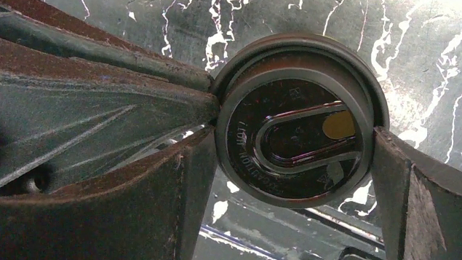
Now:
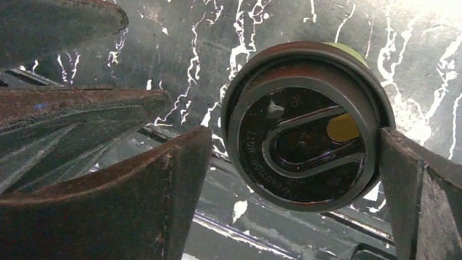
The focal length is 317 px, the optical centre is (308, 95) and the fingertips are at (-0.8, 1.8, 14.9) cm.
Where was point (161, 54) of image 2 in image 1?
[128, 41]
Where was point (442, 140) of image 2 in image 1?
[439, 142]
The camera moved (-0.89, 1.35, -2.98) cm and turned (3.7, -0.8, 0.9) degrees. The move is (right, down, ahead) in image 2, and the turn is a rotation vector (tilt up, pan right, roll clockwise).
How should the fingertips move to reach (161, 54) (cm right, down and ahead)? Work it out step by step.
In image 1: (128, 41)
Lens distortion: small
Corrected for the turn = (128, 41) rotated by (-3.7, 0.8, -0.9) degrees = (135, 65)
Disparity in x = 135 - 161 = -26 px
Pixels from centre = 135 - 308 = -173 px
Depth = (focal length * move right - pixels from centre * move ahead) / disparity = (317 * (-0.89) - (-173) * (-2.98)) / (-26) = (-282.13 - 515.54) / (-26) = -797.67 / (-26) = 30.7 cm
Right of the camera: about -14.4 cm
Down from the camera: about -4.0 cm
Offset = (right, down, depth) - fingertips = (-14.4, -4.0, 30.7) - (-0.8, 1.8, 14.9) = (-13.6, -5.8, 15.8) cm
Between the fingers? no
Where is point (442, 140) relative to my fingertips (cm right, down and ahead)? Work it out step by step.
In image 1: (439, 142)
Lens distortion: small
Corrected for the turn = (439, 142) rotated by (-3.7, 0.8, -0.9) degrees = (447, 161)
Disparity in y = 161 - 140 = 21 px
Pixels from centre = 161 - 95 = 66 px
Depth = (focal length * move down - pixels from centre * move ahead) / disparity = (317 * 1.35 - 66 * (-2.98)) / 21 = (427.95 - (-196.68)) / 21 = 624.63 / 21 = 29.7 cm
Right of the camera = (x - centre x) * depth / focal length = (442 - 308) * 29.7 / 317 = 12.6 cm
Down from the camera = (y - centre y) * depth / focal length = (140 - 95) * 29.7 / 317 = 4.2 cm
Offset = (right, down, depth) - fingertips = (12.6, 4.2, 29.7) - (-0.8, 1.8, 14.9) = (13.4, 2.4, 14.8) cm
Between the fingers? no
